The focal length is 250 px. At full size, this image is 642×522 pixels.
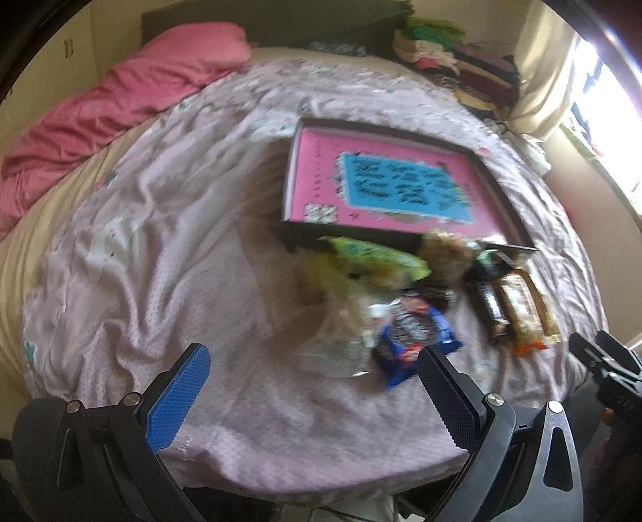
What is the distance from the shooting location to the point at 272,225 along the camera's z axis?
22.9 centimetres

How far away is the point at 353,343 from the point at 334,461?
87 millimetres

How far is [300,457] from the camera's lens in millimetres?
135

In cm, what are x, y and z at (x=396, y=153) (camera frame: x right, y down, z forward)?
(12.1, -18.2, 32.7)

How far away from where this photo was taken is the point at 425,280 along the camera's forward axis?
0.659 feet

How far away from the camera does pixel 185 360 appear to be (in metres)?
0.086

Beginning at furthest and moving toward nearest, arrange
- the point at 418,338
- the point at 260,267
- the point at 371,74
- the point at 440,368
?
the point at 371,74
the point at 260,267
the point at 418,338
the point at 440,368

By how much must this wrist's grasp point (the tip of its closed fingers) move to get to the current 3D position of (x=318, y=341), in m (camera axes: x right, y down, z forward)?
(0.002, 0.008, 0.022)

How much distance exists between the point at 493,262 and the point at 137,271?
1.109ft

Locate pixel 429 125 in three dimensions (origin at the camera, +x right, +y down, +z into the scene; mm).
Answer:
(263, -346, 453)

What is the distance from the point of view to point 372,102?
0.484m

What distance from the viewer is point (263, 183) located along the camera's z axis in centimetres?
26.2

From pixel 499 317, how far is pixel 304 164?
27.9 centimetres

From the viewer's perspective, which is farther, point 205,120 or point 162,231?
point 205,120

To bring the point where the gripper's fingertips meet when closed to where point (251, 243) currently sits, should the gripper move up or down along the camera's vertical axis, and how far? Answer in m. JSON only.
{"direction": "up", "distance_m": 0.062}

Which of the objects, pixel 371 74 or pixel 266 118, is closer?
pixel 266 118

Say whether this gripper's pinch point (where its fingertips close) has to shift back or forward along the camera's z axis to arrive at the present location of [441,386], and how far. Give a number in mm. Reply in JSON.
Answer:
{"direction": "back", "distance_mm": 51}

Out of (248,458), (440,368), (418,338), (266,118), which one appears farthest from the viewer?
(266,118)

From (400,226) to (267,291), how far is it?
0.149 m

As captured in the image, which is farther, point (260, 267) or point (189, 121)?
point (189, 121)

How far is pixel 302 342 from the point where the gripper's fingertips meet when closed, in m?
0.046

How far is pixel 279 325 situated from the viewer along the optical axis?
178 mm

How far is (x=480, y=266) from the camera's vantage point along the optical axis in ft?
0.635

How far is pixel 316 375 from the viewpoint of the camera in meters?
0.163

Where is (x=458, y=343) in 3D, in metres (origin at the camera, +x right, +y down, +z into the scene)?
(0.112, 0.054, 0.166)

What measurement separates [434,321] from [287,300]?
115mm
